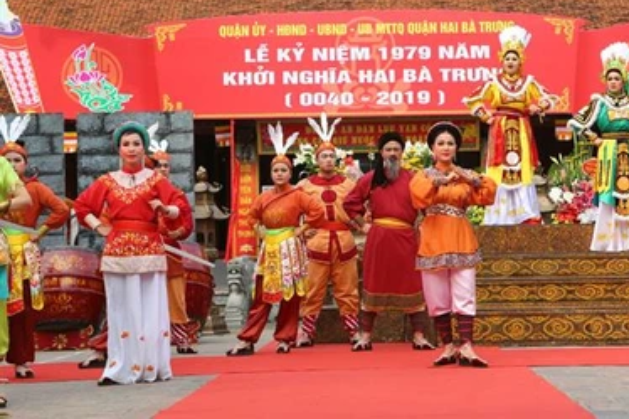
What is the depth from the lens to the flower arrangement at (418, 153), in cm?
1076.6
